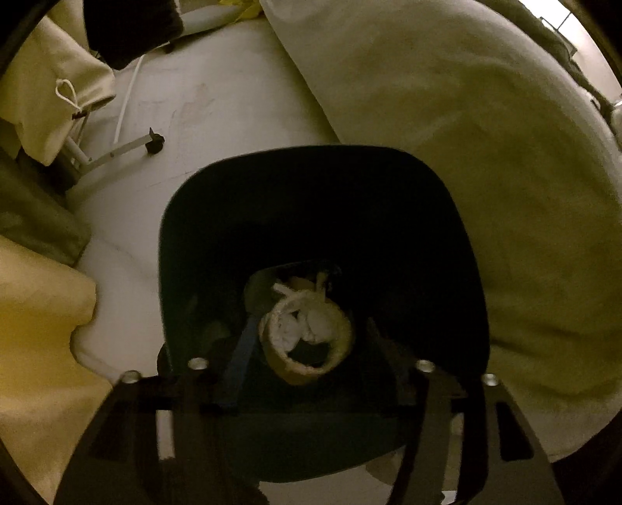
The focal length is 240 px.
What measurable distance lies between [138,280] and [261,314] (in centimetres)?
26.3

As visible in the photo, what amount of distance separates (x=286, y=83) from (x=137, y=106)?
0.465 metres

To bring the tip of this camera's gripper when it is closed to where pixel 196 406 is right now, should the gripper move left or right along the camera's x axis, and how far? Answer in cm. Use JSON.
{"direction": "left", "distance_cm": 3.2}

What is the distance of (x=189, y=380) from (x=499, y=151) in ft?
0.795

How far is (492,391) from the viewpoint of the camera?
5.5 cm

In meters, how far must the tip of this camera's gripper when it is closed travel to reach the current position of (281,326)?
0.246

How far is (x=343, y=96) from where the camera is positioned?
330 mm

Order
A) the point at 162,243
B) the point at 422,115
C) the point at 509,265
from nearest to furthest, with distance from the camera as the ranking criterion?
the point at 162,243
the point at 509,265
the point at 422,115

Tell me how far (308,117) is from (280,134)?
0.090 meters

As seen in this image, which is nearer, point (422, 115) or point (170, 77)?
point (422, 115)

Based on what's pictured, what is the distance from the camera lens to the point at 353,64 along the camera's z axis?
0.271m

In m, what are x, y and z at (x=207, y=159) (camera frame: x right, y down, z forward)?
(-0.221, -0.215, 0.458)

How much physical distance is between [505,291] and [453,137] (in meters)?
0.147

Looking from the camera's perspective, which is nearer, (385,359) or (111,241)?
(385,359)

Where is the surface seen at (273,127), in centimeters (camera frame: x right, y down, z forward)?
(-8.4, -30.4, 49.7)

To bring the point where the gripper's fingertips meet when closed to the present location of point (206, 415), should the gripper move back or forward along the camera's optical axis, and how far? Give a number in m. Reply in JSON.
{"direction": "back", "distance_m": 0.078}

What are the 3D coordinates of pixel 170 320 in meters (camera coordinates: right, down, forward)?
(-0.083, 0.038, 0.121)

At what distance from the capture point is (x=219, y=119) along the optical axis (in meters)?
0.490

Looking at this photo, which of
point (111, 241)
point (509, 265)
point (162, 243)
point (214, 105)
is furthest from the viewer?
point (214, 105)

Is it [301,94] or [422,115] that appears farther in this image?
[301,94]

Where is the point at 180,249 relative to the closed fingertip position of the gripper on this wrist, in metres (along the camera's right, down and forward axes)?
(-0.086, -0.040, 0.014)

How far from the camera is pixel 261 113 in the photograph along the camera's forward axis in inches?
19.95

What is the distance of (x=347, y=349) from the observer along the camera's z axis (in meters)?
0.351

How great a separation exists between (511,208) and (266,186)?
20.4 centimetres

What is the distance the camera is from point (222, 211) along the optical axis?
0.598 feet

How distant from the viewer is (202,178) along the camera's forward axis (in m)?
0.144

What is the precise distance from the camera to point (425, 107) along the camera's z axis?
0.189m
